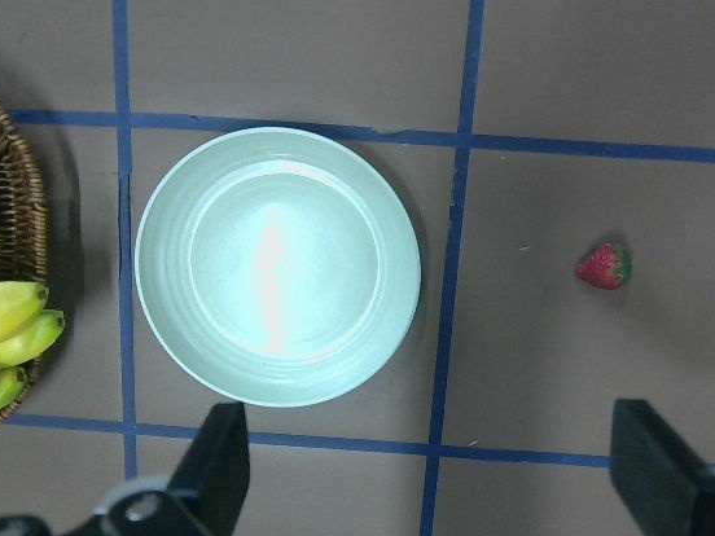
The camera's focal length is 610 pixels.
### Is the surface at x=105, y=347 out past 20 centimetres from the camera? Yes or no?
yes

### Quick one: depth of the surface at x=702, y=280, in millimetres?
Close to 428 millimetres.

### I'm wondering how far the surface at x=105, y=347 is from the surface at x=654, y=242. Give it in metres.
The distance is about 0.415 metres.

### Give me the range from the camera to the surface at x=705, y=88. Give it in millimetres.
Depth: 401 millimetres.

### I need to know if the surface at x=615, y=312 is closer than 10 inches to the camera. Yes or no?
no

